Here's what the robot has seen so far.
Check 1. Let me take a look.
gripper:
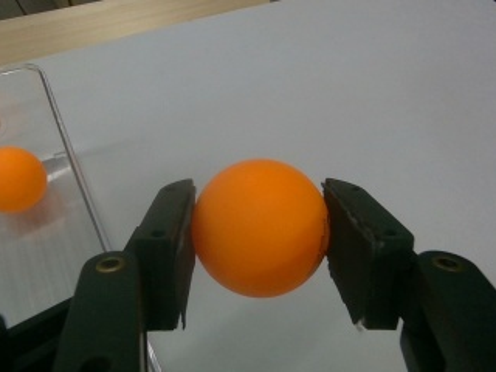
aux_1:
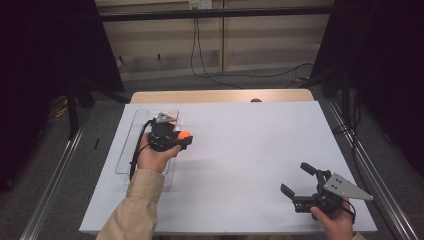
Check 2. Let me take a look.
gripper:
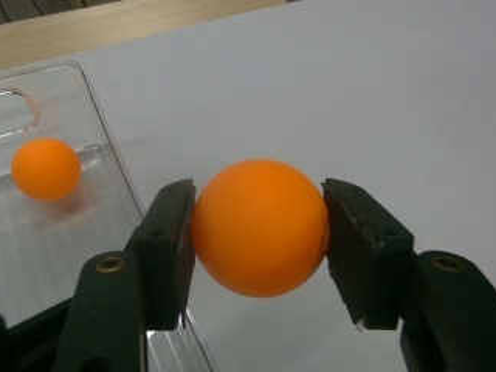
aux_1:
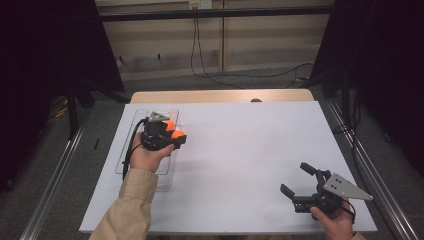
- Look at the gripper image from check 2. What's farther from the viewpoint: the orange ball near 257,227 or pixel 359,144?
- Pixel 359,144
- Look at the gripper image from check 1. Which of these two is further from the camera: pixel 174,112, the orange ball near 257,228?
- Pixel 174,112
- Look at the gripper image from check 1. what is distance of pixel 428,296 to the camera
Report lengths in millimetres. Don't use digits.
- Sixty-three millimetres
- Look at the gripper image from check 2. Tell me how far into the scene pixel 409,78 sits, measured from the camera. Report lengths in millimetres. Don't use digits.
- Three hundred fifty millimetres
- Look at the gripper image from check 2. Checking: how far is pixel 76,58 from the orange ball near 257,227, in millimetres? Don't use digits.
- Two hundred ninety-seven millimetres
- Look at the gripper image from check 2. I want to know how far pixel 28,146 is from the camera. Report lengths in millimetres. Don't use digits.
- One hundred ninety-three millimetres
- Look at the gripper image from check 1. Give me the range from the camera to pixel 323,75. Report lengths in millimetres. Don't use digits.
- Three hundred twenty-nine millimetres
